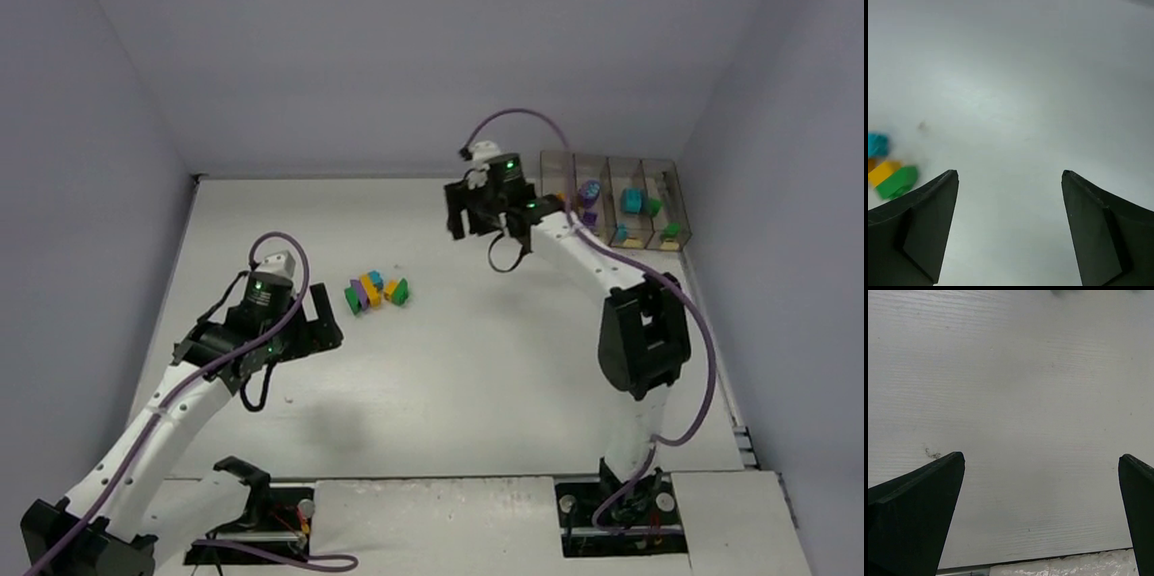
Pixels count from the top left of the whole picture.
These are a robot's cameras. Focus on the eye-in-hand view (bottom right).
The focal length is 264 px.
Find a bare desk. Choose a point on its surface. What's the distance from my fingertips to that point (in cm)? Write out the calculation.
Where the fingertips would meet: pixel (1039, 458), depth ≈ 14.9 cm
Bare desk: pixel (1038, 384), depth ≈ 29.0 cm
Ahead = object depth − fingertip depth = 29.0 − 14.9 = 14.1 cm
Right of the fingertips ≈ -0.6 cm
Down from the fingertips ≈ -6.5 cm
Distance = √(ahead² + right² + down²) = √(14.1² + (-0.6)² + (-6.5)²) = 15.5 cm
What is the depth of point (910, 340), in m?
0.247
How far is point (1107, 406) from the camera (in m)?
0.319
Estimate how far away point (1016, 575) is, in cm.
32.9
